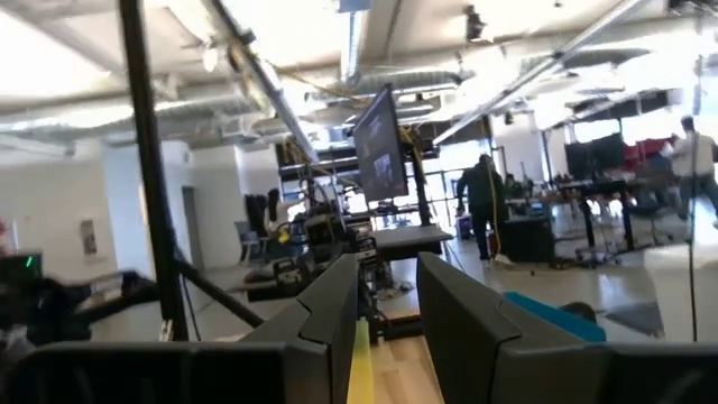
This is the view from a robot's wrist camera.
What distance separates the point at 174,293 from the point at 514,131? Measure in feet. approx. 17 ft
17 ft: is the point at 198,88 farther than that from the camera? no
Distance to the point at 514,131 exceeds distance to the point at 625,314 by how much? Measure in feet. approx. 8 ft
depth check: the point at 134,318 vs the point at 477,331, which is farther the point at 134,318
